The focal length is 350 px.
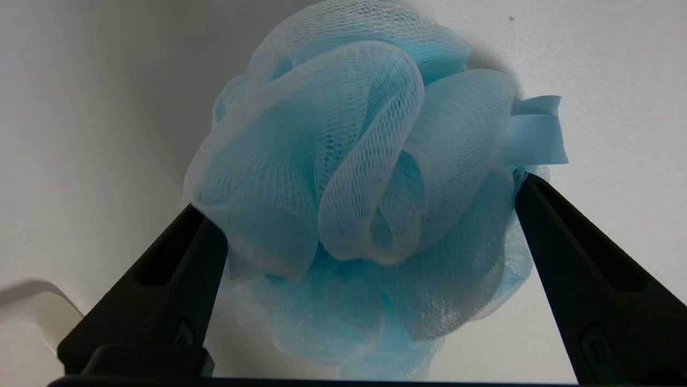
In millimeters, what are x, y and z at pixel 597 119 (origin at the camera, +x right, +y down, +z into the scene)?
(136, -43, 188)

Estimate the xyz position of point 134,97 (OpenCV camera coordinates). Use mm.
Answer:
(-110, -52, 180)

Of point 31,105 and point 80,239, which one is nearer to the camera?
point 31,105

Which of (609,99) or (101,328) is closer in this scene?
(101,328)

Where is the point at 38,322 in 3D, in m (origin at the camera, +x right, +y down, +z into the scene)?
(-0.183, 0.074, 0.207)

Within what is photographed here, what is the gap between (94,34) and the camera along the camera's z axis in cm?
16.8

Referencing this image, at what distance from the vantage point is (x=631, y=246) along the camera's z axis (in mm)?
221

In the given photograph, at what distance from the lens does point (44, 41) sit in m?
0.169

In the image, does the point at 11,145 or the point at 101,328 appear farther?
the point at 11,145

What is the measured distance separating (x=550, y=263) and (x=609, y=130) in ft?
0.448

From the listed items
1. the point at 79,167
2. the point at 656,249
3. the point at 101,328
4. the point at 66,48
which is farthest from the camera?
the point at 656,249

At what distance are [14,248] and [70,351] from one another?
214mm

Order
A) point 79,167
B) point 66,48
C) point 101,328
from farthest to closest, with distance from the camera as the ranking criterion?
point 79,167 > point 66,48 > point 101,328

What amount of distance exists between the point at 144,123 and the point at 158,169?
1.01 inches

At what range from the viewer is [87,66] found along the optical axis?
0.173 meters

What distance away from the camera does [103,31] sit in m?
0.168

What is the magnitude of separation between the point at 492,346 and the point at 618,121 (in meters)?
0.168

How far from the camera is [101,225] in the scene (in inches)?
8.20

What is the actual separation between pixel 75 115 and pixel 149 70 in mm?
49

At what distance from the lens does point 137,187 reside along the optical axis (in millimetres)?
199

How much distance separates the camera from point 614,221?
0.700ft

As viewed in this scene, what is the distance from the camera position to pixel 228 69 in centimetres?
17.5

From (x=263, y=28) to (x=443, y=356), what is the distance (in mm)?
242
